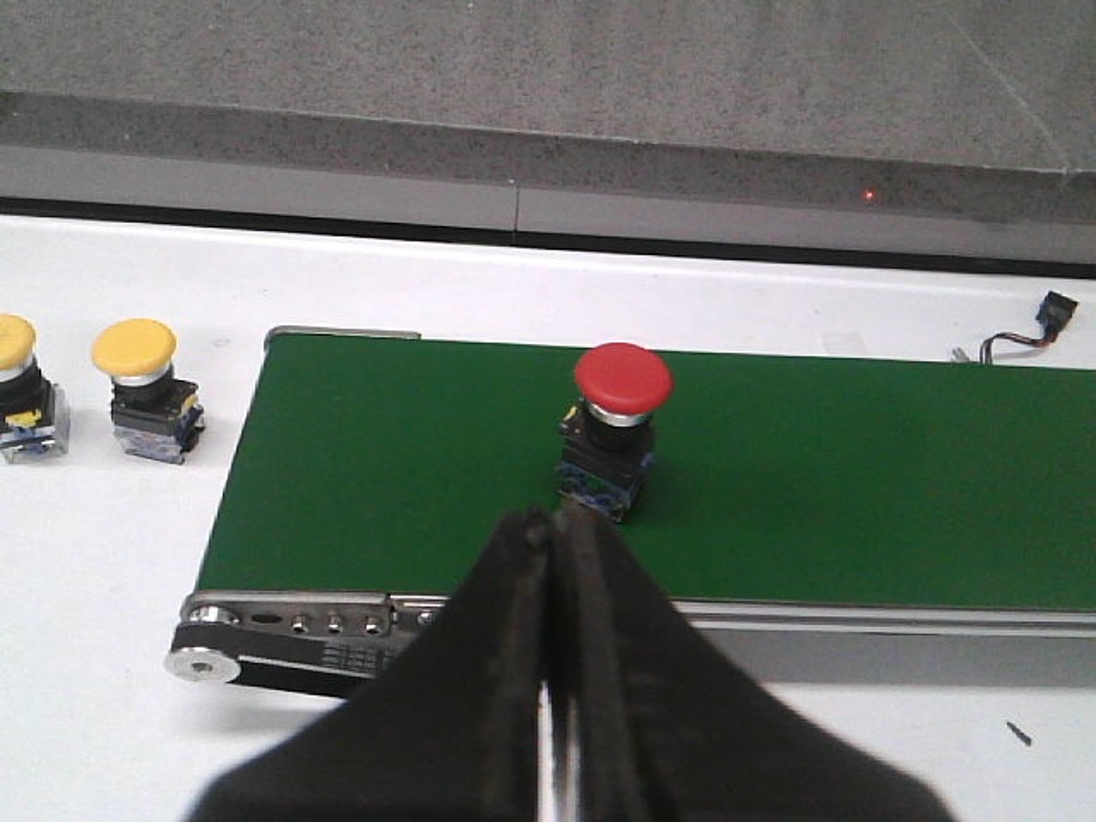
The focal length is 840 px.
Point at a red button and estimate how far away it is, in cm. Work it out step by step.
Position in the image: (622, 377)
Opposite edges: (576, 379), (672, 379)
Apparent span = 672 - 576 = 96 px
Physical span ≈ 3.8 cm
Depth = focal length * physical span / apparent span = 840 * 3.8 / 96 = 33.2 cm
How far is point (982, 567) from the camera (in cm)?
37.2
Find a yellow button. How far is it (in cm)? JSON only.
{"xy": [134, 346], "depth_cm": 41.1}
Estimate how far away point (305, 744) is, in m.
0.062
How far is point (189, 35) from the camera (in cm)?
58.7
